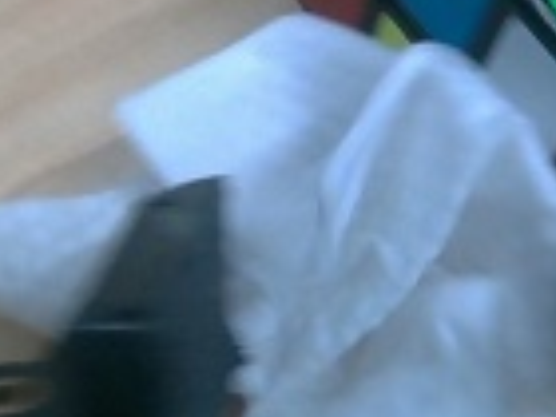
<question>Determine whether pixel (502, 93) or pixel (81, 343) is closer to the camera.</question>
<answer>Pixel (81, 343).</answer>
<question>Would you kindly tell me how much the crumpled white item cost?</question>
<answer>I'm sorry, but the photo doesn't show what it cost, so I can't tell.</answer>
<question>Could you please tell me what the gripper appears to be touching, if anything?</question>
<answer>The dark gripper appears to be touching a crumpled white sheet that looks like tissue or cloth.</answer>
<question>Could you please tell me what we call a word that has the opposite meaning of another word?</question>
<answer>An antonym</answer>
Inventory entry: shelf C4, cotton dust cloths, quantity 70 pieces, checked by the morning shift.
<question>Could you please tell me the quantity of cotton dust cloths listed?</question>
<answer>70 pieces</answer>
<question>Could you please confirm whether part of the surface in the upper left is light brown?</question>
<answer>Yes, the surface in the upper left is light brown.</answer>
